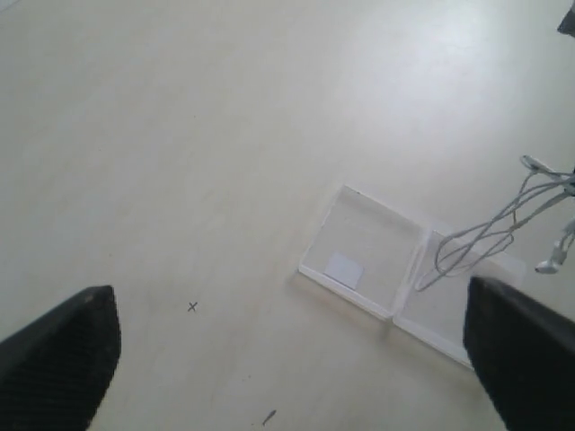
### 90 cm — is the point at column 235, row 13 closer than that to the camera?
Yes.

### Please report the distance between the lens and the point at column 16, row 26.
50.2 cm.

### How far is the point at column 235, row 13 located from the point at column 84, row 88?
20.7 cm.

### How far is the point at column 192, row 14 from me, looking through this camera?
54.6 cm.

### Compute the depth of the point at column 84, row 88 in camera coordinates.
47.2 cm.

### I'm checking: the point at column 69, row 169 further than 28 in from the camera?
No.

